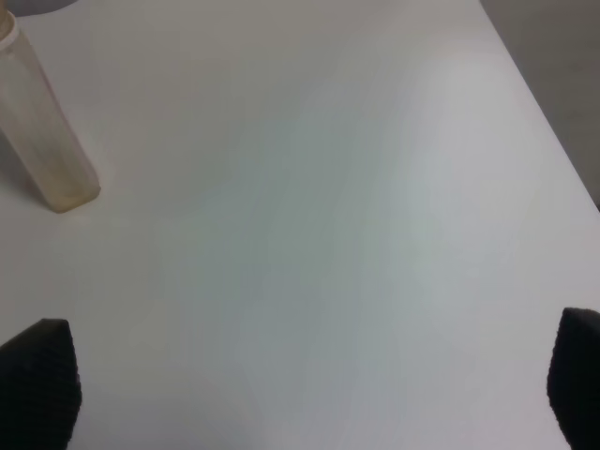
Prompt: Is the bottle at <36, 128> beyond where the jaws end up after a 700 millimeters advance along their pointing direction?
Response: No.

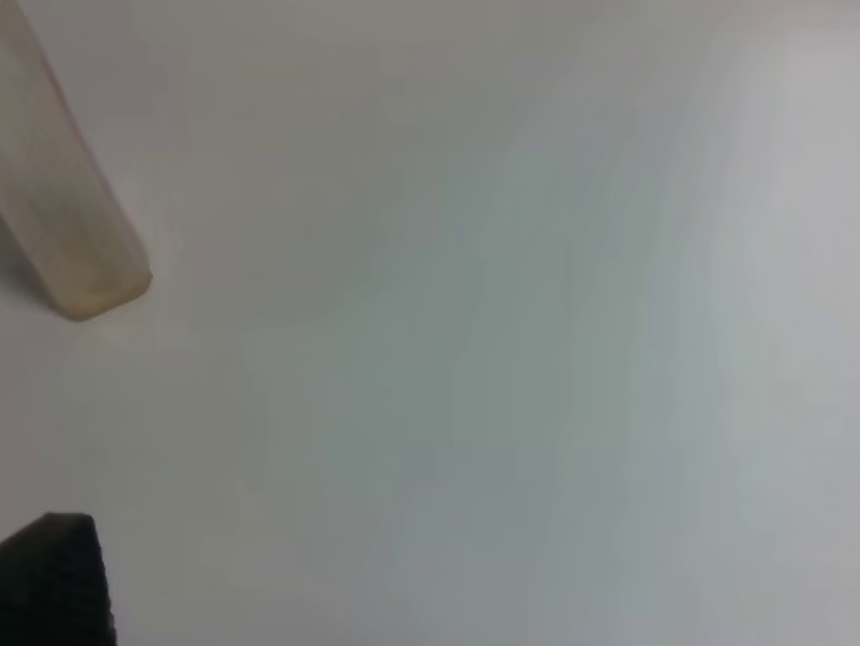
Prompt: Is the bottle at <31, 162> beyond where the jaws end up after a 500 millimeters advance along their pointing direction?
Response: No.

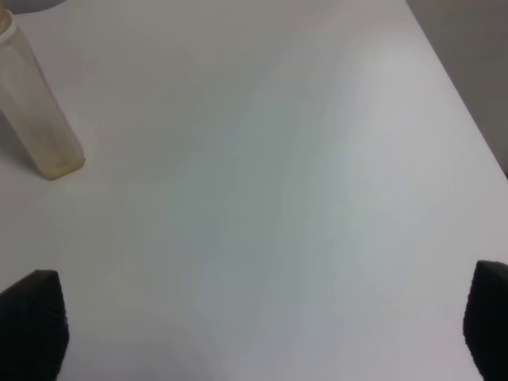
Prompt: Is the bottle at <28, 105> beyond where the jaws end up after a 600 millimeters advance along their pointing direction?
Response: No.

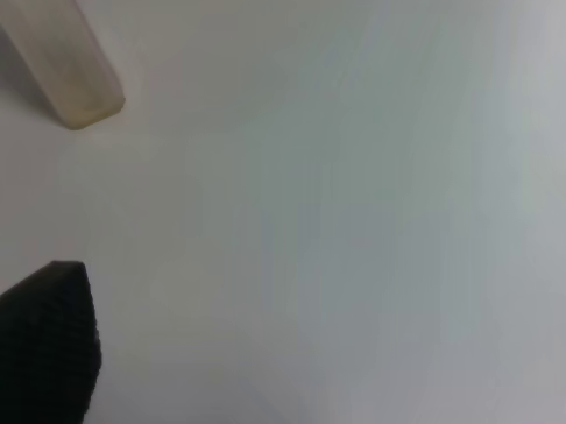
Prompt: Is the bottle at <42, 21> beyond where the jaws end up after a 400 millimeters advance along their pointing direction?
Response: No.

